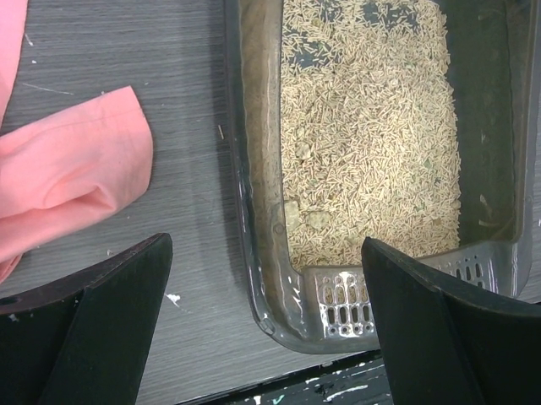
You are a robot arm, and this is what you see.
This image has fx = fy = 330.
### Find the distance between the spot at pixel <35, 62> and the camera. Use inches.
10.4 inches.

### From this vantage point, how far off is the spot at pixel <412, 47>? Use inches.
13.1 inches.

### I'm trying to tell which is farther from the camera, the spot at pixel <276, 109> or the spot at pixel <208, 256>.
The spot at pixel <208, 256>.

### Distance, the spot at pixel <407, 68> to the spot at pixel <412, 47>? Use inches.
0.9 inches.

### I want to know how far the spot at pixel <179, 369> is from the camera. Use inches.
11.9 inches.

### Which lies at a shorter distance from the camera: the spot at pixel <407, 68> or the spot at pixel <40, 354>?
The spot at pixel <40, 354>.

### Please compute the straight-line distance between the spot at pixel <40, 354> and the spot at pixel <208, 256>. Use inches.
9.5 inches.

